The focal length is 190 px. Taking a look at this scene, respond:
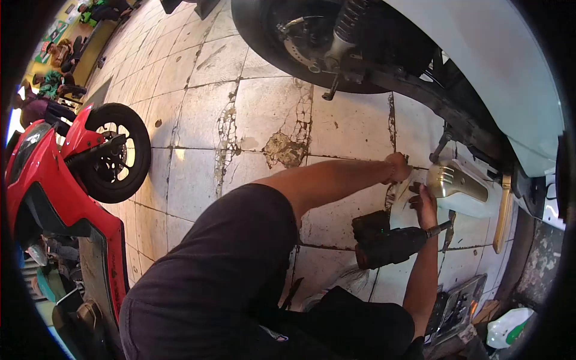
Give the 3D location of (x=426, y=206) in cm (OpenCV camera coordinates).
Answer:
(37.5, 7.7, 39.7)

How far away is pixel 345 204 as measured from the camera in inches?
22.69

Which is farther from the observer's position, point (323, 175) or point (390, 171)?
point (390, 171)

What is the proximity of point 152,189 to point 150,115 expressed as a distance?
411mm

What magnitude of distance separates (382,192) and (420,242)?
0.871ft

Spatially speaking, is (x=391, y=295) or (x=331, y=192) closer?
(x=331, y=192)

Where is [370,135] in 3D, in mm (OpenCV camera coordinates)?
(277, -142, 571)

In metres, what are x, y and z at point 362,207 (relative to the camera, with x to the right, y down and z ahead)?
(0.241, 0.097, 0.567)

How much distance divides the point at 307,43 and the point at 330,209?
47.9cm

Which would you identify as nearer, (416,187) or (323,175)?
(323,175)

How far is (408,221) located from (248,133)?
0.64 m

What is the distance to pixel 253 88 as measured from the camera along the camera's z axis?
2.144 feet

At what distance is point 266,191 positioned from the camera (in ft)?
0.73

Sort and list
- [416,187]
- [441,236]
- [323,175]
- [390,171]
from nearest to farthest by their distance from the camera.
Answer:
[323,175], [390,171], [416,187], [441,236]

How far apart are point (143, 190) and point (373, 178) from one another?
3.343 ft

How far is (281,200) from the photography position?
0.720 ft

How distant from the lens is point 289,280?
2.003 ft

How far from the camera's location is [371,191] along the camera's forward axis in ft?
1.86

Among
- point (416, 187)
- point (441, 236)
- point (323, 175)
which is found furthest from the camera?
point (441, 236)

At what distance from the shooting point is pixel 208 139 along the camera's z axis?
26.69 inches

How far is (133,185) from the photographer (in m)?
0.65

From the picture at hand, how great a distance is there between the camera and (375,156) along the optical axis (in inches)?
22.33

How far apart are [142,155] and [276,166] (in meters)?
0.66
